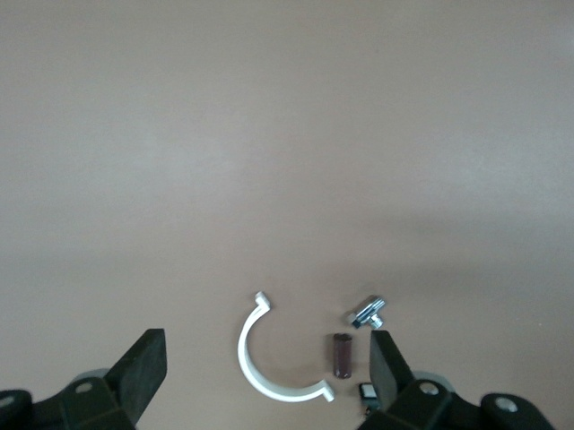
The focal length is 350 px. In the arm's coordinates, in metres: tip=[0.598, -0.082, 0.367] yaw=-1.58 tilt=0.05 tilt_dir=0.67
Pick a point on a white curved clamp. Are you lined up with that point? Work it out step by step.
White curved clamp: pixel (252, 375)
Going straight down, the gripper lands at: (291, 248)
Offset right in the image ≈ -0.063 m
Offset up in the image ≈ -0.197 m
Image right, in the arm's axes = (cos(yaw), sin(yaw)) = (cos(-1.58), sin(-1.58)) = (-0.009, -1.000)
Image up, in the arm's axes = (-sin(yaw), cos(yaw)) = (1.000, -0.009)
Move = offset right × image right + offset up × image up = -0.063 × (-0.009, -1.000) + (-0.197) × (1.000, -0.009) = (-0.196, 0.065) m
Goal = tip + move = (0.598, -0.082) + (-0.196, 0.065) = (0.402, -0.017) m
Length of the move = √((-0.196)² + 0.065²) = 0.206 m
Lined up (within 0.02 m)? 0.206 ≥ 0.02, so no
